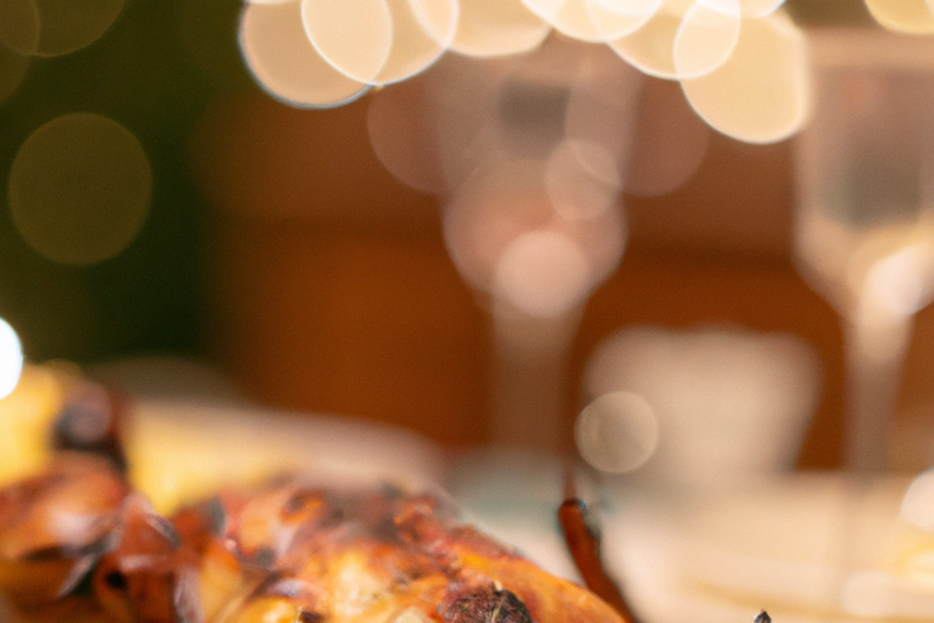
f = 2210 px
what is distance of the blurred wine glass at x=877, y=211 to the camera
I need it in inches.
38.0 inches

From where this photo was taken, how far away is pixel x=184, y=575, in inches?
25.9 inches

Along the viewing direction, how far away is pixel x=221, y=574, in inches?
25.9 inches

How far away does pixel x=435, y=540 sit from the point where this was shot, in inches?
25.2 inches

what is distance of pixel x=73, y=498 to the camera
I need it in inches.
26.6 inches

